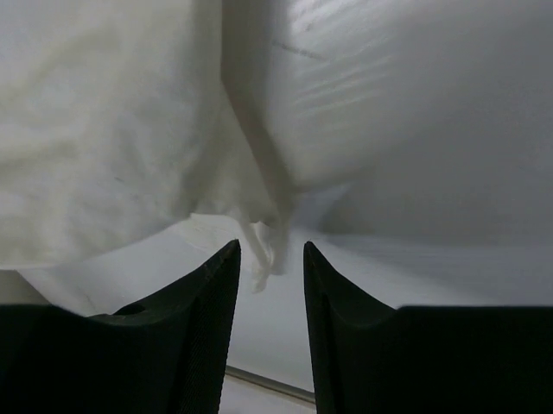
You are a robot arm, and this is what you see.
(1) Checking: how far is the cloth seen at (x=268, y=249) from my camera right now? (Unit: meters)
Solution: 0.178
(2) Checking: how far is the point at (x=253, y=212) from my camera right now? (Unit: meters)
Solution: 0.158
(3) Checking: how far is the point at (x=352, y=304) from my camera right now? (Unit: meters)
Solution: 0.081
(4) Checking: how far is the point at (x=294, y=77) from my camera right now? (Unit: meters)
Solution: 0.113
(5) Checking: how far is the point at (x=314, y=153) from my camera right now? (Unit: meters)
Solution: 0.127
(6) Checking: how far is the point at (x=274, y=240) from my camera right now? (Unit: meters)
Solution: 0.171
